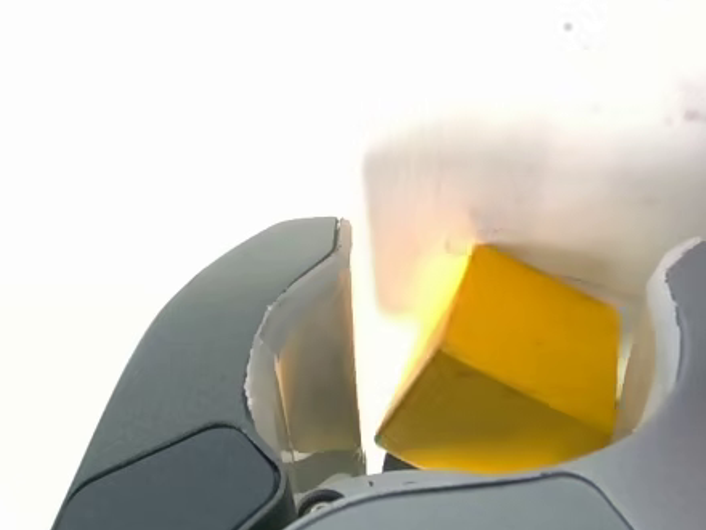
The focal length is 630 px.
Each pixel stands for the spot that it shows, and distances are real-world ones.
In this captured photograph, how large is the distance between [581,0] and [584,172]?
0.035 metres

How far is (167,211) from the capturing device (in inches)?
7.29

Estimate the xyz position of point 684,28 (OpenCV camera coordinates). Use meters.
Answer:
(0.059, -0.042, 0.113)

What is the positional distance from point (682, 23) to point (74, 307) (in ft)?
0.691

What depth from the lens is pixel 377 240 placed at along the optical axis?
0.165 metres

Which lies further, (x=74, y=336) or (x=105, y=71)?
(x=74, y=336)

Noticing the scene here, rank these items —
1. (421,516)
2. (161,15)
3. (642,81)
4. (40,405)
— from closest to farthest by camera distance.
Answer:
(421,516) < (642,81) < (161,15) < (40,405)

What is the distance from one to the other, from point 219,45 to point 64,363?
0.565 feet

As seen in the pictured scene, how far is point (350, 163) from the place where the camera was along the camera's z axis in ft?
0.505

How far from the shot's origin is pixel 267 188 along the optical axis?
0.168 m

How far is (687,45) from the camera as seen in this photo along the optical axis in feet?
0.376

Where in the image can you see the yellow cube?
[511, 362]

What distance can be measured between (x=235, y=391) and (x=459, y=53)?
0.086m

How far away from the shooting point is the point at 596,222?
0.465ft

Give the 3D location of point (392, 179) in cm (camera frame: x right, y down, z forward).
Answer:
(0.9, -2.1, 15.3)

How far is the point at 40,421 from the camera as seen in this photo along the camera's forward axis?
0.993 ft

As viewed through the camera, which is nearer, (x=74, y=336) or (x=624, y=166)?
(x=624, y=166)

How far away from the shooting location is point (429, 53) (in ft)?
0.431
